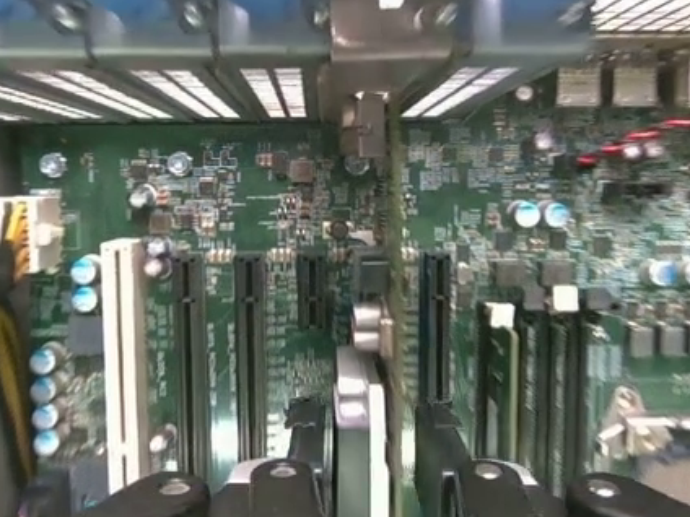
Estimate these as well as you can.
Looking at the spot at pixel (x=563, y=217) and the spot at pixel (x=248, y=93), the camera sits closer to the spot at pixel (x=248, y=93).
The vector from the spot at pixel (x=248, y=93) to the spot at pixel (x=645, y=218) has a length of fifteen centimetres.
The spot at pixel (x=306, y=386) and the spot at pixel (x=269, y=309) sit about three centimetres from each other.
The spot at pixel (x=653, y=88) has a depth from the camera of twenty centimetres.
